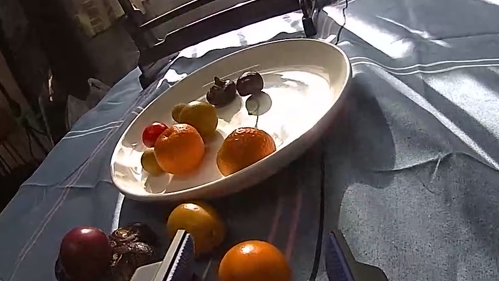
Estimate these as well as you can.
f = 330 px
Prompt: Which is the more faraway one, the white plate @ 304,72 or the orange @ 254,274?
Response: The white plate.

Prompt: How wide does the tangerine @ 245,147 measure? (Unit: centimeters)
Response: 2.7cm.

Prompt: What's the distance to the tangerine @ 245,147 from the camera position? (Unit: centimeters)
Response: 21.9cm.

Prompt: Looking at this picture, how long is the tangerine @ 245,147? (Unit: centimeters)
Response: 4.1cm.

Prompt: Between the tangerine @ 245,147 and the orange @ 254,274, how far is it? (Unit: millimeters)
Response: 94mm.

